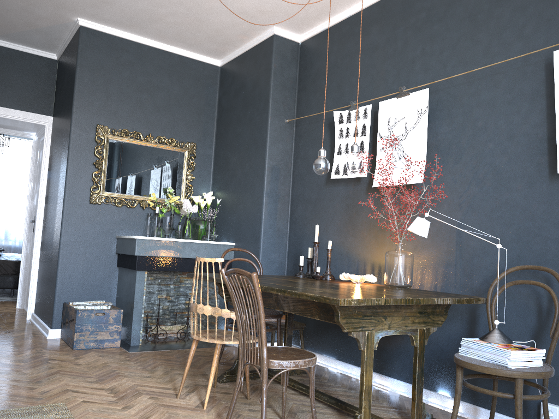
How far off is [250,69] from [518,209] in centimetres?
305

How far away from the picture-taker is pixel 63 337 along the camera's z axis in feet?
14.2

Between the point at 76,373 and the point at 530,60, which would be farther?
the point at 76,373

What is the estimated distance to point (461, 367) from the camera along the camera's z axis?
2334mm

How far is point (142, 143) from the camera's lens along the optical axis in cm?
491

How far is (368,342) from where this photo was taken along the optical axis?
7.87ft

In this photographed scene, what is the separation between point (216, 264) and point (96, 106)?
1.92 metres

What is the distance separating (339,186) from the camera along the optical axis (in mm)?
4039

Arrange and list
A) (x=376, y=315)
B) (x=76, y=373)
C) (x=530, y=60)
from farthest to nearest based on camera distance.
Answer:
(x=76, y=373) → (x=530, y=60) → (x=376, y=315)

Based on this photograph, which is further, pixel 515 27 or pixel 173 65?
pixel 173 65

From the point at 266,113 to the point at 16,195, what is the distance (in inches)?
270

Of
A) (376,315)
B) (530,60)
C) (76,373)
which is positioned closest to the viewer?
(376,315)

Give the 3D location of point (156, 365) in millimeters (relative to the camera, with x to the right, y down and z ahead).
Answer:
(-928, 1117, 3650)

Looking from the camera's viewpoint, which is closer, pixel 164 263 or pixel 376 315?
pixel 376 315

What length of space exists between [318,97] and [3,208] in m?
7.38

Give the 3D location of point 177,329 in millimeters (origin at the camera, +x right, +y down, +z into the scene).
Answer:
(-995, 1101, 4730)

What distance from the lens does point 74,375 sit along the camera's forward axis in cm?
325

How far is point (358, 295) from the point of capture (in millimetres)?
2312

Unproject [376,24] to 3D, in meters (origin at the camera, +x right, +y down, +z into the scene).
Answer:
(0.77, -1.53, 3.85)

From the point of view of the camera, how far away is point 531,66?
2758mm

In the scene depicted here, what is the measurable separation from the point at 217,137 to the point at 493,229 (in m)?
3.31

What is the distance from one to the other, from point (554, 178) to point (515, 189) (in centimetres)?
22

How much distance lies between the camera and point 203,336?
2891 mm
